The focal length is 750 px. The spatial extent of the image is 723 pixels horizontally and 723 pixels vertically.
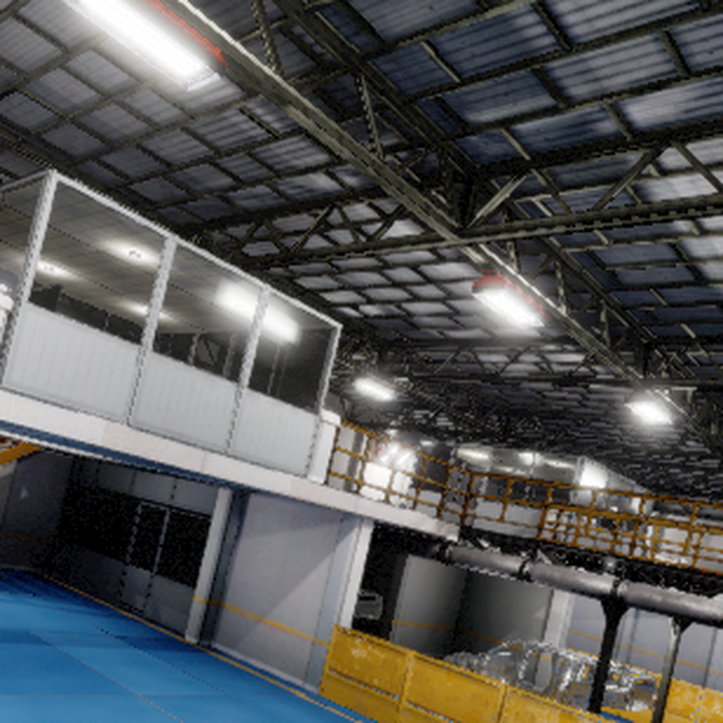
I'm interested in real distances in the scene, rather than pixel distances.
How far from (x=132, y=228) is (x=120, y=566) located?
38.2 ft

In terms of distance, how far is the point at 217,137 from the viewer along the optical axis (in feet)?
42.5

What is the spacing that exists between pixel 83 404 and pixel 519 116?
7.05 meters

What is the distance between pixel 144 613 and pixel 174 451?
9008 millimetres

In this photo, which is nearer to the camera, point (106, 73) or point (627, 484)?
point (106, 73)

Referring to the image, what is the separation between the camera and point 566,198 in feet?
41.3

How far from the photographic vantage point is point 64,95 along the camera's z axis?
1264 cm

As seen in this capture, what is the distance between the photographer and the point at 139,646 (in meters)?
14.9

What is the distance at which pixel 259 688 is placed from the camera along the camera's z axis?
13745 mm

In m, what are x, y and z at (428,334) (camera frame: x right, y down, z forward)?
(1.74, -0.54, 21.24)

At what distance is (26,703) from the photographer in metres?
9.55

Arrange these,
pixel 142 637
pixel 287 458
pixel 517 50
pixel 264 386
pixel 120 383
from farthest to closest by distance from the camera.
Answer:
pixel 264 386 → pixel 142 637 → pixel 287 458 → pixel 120 383 → pixel 517 50

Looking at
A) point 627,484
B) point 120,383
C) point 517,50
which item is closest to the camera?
point 517,50

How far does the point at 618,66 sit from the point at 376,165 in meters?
2.95

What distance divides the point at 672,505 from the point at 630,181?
31695 mm

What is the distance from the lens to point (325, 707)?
13.5m

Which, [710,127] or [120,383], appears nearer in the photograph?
[710,127]

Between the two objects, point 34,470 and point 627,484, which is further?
point 627,484

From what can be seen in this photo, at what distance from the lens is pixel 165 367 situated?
1159 centimetres

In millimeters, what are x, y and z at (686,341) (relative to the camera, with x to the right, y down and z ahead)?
(6880, -231, 17135)

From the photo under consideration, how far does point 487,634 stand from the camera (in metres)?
24.2

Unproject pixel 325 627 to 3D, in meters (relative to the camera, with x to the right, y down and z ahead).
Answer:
(-0.77, 5.59, 14.92)

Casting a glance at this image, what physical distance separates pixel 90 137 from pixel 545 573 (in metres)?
12.2
